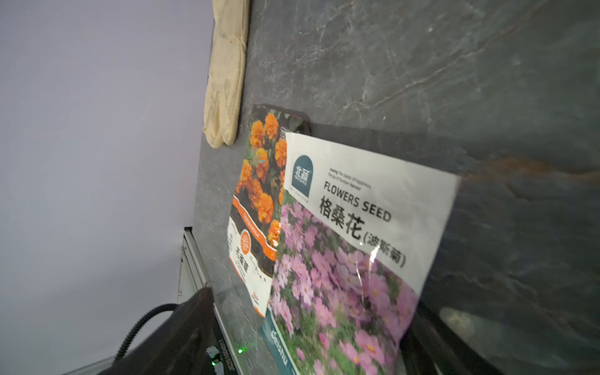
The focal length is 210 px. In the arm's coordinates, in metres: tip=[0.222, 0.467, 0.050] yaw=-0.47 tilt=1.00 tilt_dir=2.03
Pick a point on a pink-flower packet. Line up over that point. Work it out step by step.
Pink-flower packet: at (344, 275)
Where the gripper would land: (346, 285)
Error right in the picture ≈ -0.001 m
Error up in the picture ≈ 0.004 m
Picture right, in the arm's axes = (cos(yaw), sin(yaw)) = (cos(-0.47), sin(-0.47)) = (0.892, -0.453)
Picture up, in the arm's axes = (-sin(yaw), cos(yaw)) = (0.453, 0.892)
Move = error right * picture right + error up * picture up = -0.001 * (0.892, -0.453) + 0.004 * (0.453, 0.892) = (0.001, 0.004) m
Goal = tip + move = (0.222, 0.467) + (0.001, 0.004) = (0.223, 0.471) m
Length of the move = sqrt(0.001^2 + 0.004^2) = 0.004 m
Already lined up (within 0.02 m)? 0.004 < 0.02, so yes
